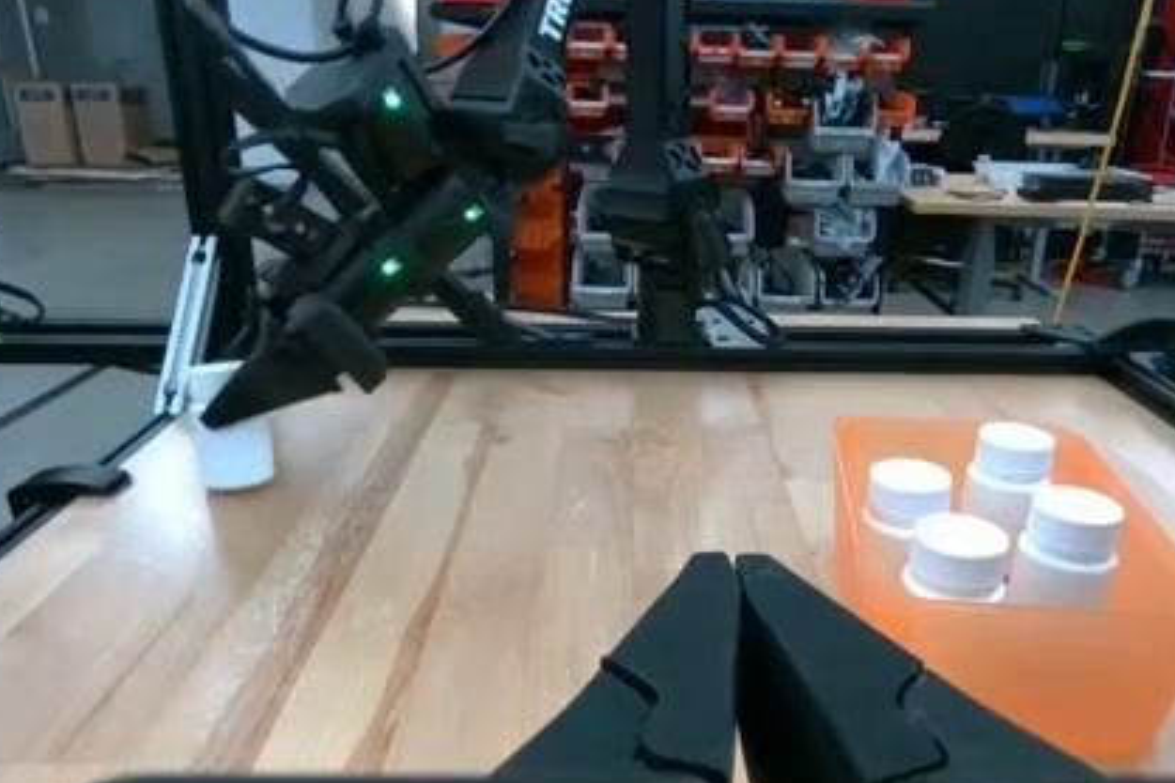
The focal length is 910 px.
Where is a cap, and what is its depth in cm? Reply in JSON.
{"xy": [905, 483], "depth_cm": 37.6}
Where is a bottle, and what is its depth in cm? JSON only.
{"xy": [1063, 567], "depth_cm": 33.4}
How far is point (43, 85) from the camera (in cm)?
442.9
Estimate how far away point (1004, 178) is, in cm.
231.3
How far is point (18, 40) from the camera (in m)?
4.420
